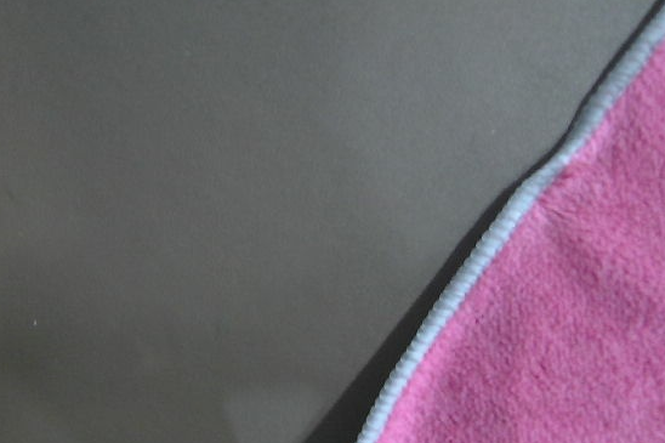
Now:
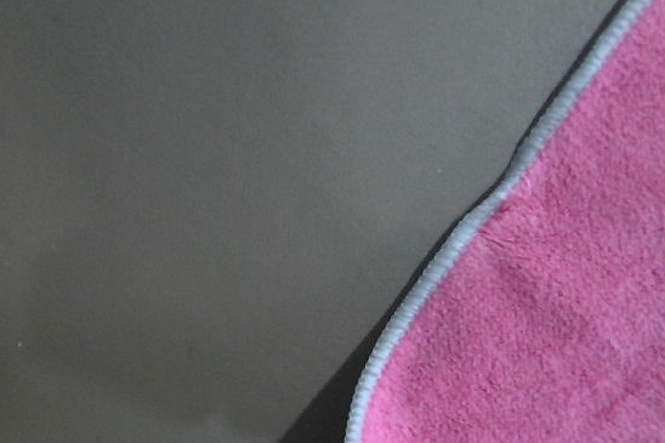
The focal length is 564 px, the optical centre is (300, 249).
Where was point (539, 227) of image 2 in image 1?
[604, 197]
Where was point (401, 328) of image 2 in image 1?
[449, 308]
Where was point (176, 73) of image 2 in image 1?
[202, 18]
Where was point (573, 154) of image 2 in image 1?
[644, 116]
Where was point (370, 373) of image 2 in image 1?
[411, 358]
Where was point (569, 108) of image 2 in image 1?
[642, 63]
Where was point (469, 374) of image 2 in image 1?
[519, 358]
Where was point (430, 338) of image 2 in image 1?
[479, 318]
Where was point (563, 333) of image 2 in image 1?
[627, 315]
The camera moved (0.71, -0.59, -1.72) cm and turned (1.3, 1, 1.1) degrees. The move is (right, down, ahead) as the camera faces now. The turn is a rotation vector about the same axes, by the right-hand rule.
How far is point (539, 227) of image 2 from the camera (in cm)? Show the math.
In image 1: (604, 197)
Lens distortion: small
Corrected for the turn = (604, 197) rotated by (-1.3, -1, -1.1) degrees = (590, 205)
Parallax in x = 590 - 539 = 51 px
Pixels from centre = 590 - 300 = 290 px
Depth = (focal length * move right - pixels from centre * move ahead) / parallax = (564 * 0.71 - 290 * (-1.72)) / 51 = (400.44 - (-498.8)) / 51 = 899.24 / 51 = 17.6 cm
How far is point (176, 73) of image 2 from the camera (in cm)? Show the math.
In image 1: (202, 18)
Lens distortion: small
Corrected for the turn = (202, 18) rotated by (-1.3, -1, -1.1) degrees = (188, 34)
Parallax in y = 34 - 73 = -39 px
Pixels from centre = 34 - 249 = -215 px
Depth = (focal length * move down - pixels from centre * move ahead) / parallax = (564 * (-0.59) - (-215) * (-1.72)) / (-39) = (-332.76 - 369.8) / (-39) = -702.56 / (-39) = 18.0 cm
